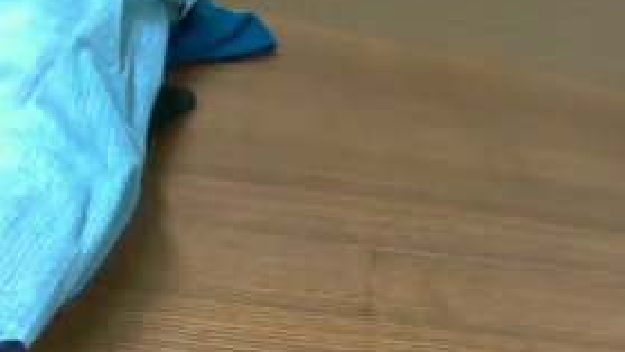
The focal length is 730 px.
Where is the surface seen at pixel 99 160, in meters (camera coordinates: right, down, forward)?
(-0.088, -0.007, 0.318)

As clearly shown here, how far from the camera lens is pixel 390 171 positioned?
17.84 inches

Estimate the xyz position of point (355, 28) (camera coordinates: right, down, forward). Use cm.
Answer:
(3.7, -12.6, 61.2)

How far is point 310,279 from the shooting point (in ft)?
1.189

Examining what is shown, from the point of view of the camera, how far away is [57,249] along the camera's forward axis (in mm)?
277

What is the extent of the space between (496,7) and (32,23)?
1.227 feet

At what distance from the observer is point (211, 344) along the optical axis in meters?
0.319

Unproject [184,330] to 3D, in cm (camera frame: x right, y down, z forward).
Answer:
(-5.3, 6.5, 32.2)

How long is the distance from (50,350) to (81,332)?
0.045 ft

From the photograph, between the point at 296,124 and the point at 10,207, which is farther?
the point at 296,124

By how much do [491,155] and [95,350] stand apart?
0.294 metres

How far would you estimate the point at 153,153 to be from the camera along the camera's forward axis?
1.372 feet

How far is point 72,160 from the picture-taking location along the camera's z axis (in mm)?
314

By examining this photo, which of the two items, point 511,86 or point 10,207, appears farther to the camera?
point 511,86

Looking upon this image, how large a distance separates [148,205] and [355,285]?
11.2 cm

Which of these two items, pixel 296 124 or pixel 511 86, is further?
pixel 511 86

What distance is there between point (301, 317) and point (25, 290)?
0.123 m

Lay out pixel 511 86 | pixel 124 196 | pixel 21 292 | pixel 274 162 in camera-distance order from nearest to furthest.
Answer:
pixel 21 292, pixel 124 196, pixel 274 162, pixel 511 86

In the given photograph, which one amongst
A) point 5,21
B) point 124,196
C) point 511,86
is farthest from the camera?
point 511,86

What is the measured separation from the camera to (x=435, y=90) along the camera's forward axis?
558 millimetres

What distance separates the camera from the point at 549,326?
0.367 meters

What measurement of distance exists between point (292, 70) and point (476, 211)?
179mm

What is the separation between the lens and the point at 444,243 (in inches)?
16.00
